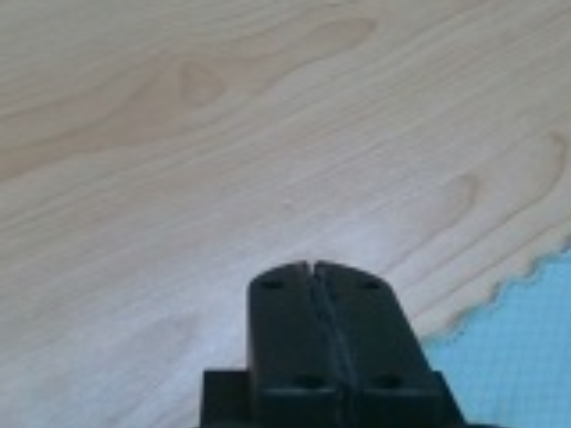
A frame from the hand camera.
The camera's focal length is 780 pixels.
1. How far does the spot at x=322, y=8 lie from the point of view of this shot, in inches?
9.1 in
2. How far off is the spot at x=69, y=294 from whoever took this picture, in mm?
160 mm
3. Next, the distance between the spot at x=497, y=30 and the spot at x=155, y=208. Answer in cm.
12.3 cm
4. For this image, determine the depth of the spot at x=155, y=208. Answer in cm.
17.8 cm
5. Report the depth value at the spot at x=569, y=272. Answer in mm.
190 mm
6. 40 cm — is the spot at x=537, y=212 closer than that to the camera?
Yes
